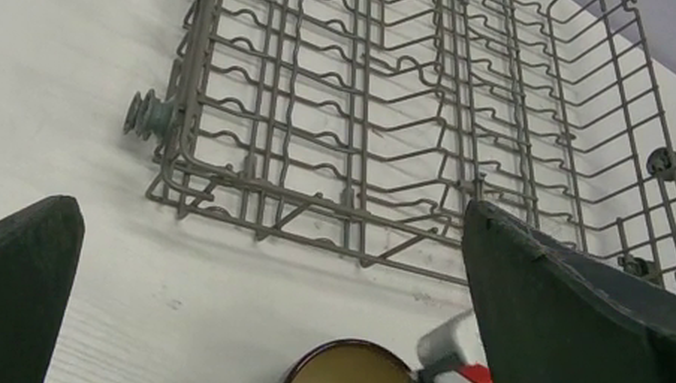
Q: Which of these two is further from the camera: the point at (62, 310), the point at (222, 246)?
A: the point at (222, 246)
Q: Tell which is farther away: the point at (622, 240) or the point at (195, 222).
A: the point at (622, 240)
Q: Distance from camera to the point at (316, 154) minus distance to the point at (47, 92): what is it in cm?
A: 9.7 cm
Q: distance camera the point at (558, 337)
Give it in cm.
A: 9.9 cm
Q: Next, the distance between the point at (195, 222) and the point at (62, 310). Give it in cm.
A: 30.0 cm
Q: Measure how far the point at (558, 337) and the point at (316, 154) are from each other. Give it in cm.
A: 41.6 cm
